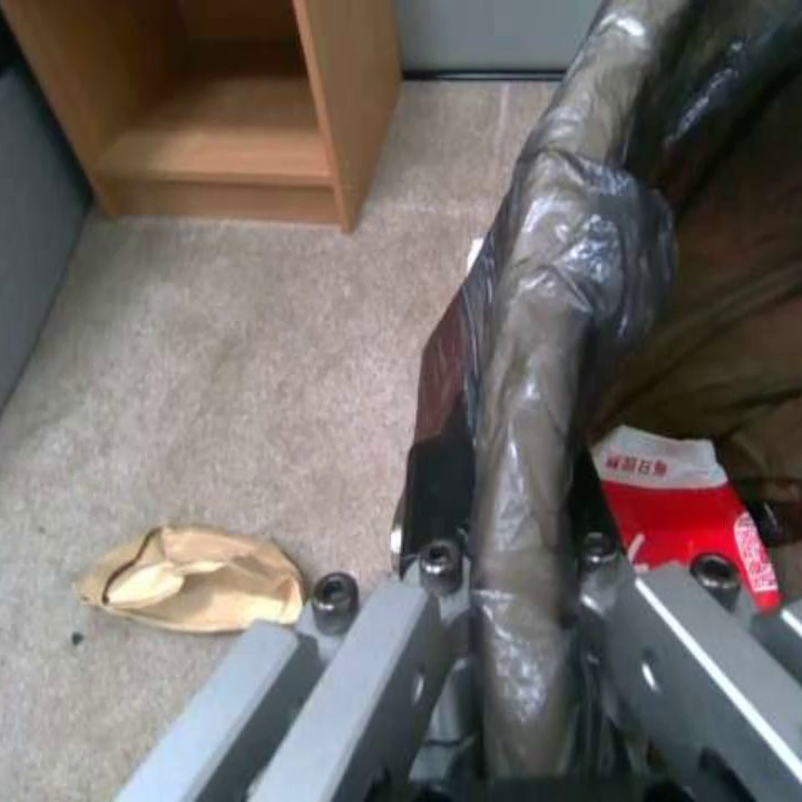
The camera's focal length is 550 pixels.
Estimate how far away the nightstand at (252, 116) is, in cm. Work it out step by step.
Actual size ≈ 48.1 cm
Edge pixels: (56, 116), (392, 116)
Size in the image = 392 − 56 = 336 px
Distance from the camera = focal length × actual size / size in the image = 550 × 48.1 / 336 = 78.7 cm
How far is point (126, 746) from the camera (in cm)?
49.2
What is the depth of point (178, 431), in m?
0.66
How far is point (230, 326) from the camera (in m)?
0.73
